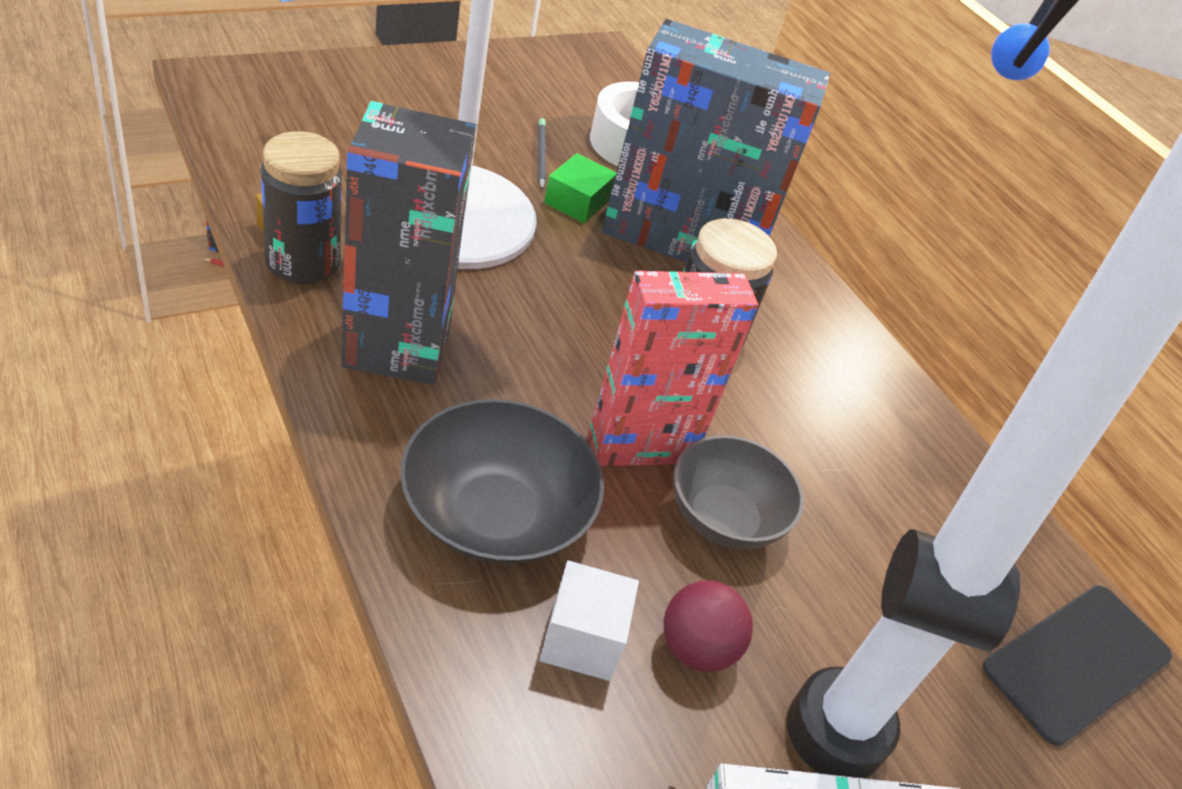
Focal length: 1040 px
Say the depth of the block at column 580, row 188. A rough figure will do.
105 cm.

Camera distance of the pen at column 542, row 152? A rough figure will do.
113 cm.

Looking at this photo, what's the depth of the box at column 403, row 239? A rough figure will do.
76 cm.

